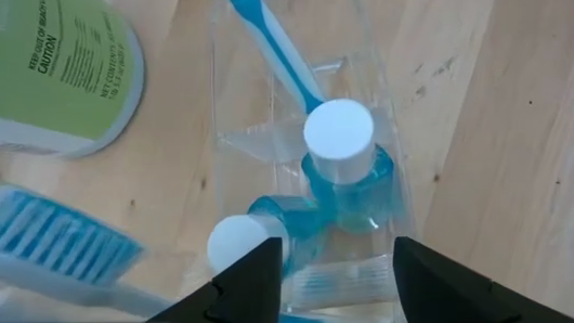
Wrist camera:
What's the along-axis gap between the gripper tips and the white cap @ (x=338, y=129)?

~0.6 in

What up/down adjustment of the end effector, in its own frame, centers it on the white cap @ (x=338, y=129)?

1.4 in up

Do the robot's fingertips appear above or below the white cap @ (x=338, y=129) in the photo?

below

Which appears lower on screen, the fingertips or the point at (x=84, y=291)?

the point at (x=84, y=291)

